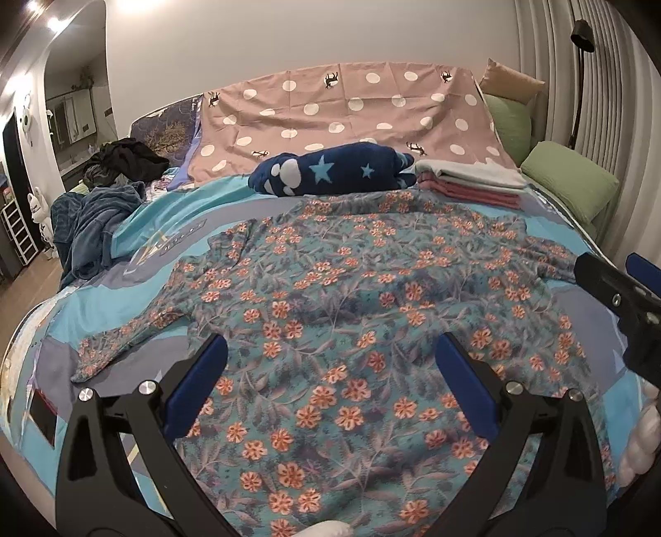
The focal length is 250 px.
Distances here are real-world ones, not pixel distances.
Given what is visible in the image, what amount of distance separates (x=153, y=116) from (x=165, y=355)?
1452mm

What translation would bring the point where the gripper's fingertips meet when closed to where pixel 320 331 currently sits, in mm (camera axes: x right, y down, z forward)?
(-10, 32, 107)

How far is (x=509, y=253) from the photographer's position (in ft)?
0.98

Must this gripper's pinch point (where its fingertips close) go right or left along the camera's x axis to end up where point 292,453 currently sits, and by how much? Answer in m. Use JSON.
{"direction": "left", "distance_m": 0.028}

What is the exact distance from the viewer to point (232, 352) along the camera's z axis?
211mm

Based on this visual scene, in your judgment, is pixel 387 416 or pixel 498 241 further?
pixel 498 241

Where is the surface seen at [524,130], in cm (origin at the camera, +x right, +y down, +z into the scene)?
(108.3, -73.6, 96.9)

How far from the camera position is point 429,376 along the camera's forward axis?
18.6 centimetres

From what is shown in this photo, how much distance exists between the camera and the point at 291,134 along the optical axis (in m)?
0.95

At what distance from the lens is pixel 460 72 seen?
3.076ft

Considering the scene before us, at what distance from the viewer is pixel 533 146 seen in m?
1.02

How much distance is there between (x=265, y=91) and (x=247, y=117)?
6.55 inches

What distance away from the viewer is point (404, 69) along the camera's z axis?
96.4 cm

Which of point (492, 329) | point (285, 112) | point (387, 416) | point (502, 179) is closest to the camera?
point (387, 416)

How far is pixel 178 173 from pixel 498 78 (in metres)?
1.67

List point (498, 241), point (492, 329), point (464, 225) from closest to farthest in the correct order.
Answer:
point (492, 329) < point (498, 241) < point (464, 225)

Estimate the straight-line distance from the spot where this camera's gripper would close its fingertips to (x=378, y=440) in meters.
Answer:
0.10

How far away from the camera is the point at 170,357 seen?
0.22 metres

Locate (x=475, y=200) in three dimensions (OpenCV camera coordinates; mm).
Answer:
(297, -127, 453)

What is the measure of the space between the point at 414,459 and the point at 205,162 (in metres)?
1.16

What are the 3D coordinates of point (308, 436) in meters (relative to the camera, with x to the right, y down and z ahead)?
(-0.017, 0.128, 0.154)

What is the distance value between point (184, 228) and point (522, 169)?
1502 mm

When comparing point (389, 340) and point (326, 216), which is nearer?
point (389, 340)

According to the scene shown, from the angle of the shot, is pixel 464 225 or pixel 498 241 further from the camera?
pixel 464 225

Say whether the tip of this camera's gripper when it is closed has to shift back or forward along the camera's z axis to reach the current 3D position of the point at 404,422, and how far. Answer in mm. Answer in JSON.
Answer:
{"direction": "forward", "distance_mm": 25}

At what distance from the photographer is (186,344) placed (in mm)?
233

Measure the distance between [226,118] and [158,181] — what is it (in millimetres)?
436
